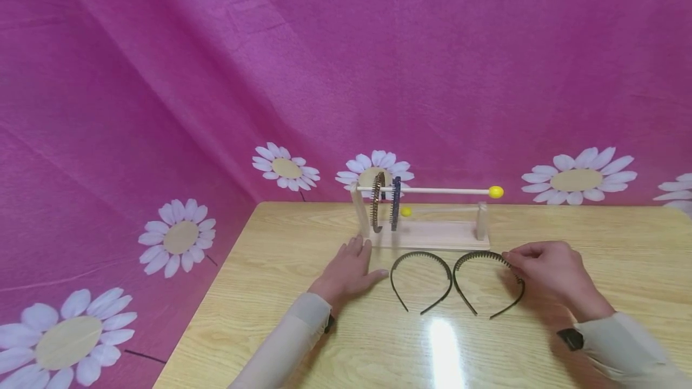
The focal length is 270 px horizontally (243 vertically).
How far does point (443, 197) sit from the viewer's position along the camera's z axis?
656 mm

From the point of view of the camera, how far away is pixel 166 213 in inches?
20.57

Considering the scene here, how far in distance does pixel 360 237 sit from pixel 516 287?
1.063ft

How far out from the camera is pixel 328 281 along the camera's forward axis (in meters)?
0.51

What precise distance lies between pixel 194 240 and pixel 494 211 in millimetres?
685

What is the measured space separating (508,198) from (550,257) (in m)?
0.25

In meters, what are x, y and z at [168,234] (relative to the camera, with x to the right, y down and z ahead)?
(-0.342, 0.087, 0.535)

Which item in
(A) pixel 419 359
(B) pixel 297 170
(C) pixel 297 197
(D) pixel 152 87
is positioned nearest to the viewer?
(A) pixel 419 359

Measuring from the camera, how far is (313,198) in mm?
781

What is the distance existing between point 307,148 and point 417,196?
0.30 metres

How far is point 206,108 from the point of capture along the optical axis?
22.05 inches

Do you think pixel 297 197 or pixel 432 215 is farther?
pixel 297 197

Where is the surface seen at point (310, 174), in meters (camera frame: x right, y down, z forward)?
(-0.078, -0.058, 0.680)

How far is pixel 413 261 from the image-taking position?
23.09 inches

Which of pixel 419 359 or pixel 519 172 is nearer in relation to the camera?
pixel 419 359

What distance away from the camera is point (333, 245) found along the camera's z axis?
675 millimetres

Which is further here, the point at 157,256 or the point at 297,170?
the point at 297,170

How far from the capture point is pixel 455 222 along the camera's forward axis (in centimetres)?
62.6

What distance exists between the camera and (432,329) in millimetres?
487

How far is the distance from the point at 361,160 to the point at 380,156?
0.04 metres

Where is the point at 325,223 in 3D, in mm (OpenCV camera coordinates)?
(-43, 85, 731)

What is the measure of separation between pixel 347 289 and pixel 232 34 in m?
0.50

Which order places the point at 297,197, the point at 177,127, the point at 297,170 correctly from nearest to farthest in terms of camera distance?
the point at 177,127
the point at 297,170
the point at 297,197
